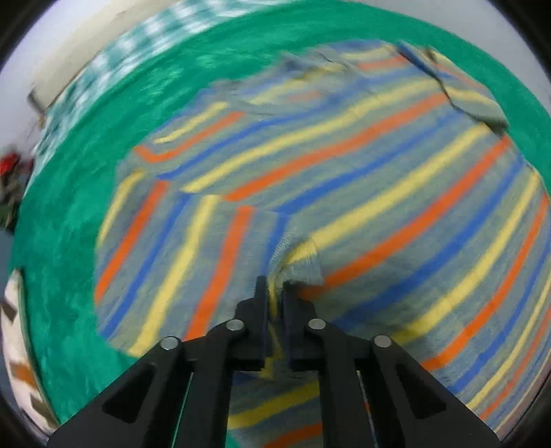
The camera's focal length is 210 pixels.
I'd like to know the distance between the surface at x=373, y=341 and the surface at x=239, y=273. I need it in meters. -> 0.076
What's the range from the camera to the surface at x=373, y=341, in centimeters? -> 6.1
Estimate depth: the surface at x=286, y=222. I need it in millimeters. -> 124
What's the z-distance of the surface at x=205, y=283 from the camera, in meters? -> 0.115
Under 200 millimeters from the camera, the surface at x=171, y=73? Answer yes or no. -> No.
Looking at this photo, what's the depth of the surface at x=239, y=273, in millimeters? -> 114
